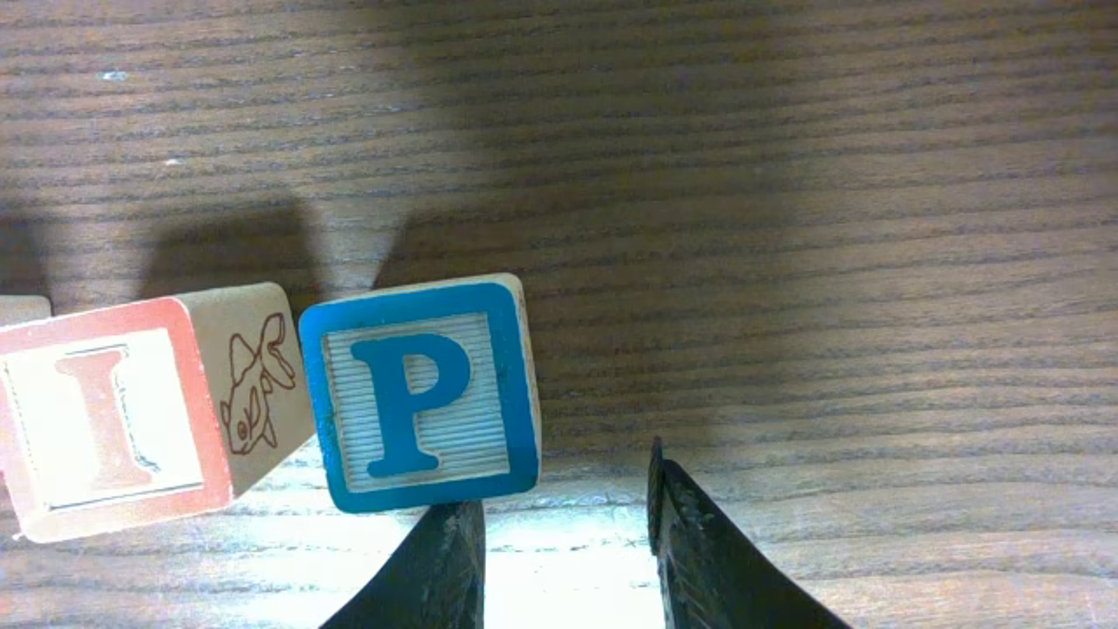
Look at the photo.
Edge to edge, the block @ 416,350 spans 3 cm.
